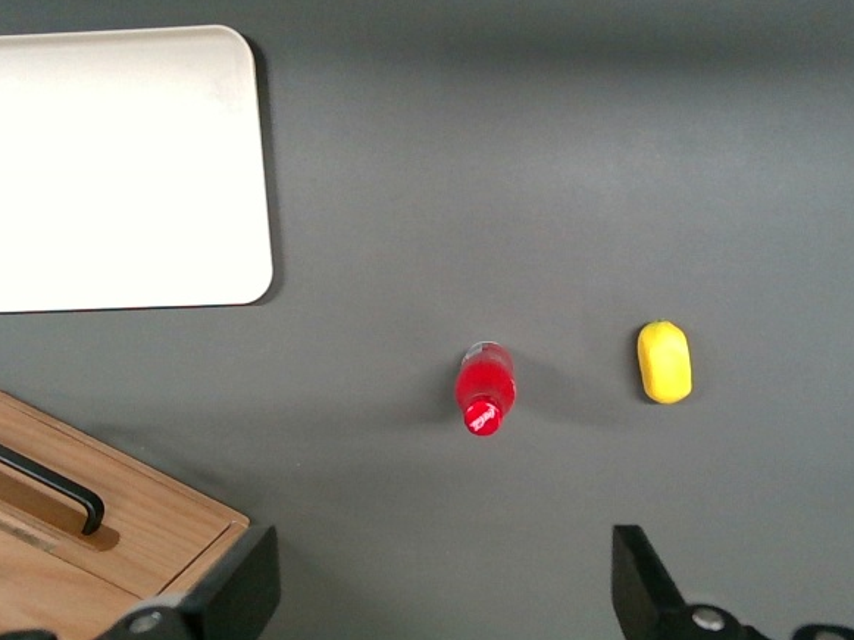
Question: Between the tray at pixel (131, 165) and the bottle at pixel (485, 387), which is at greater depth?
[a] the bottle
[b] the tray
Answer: b

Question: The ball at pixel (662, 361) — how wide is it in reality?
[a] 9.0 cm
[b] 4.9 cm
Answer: b

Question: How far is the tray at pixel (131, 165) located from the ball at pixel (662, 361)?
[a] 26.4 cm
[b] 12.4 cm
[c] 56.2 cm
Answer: c

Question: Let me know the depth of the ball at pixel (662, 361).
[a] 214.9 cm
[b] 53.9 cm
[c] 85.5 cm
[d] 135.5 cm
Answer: b

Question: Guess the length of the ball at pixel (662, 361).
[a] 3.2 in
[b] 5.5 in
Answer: a

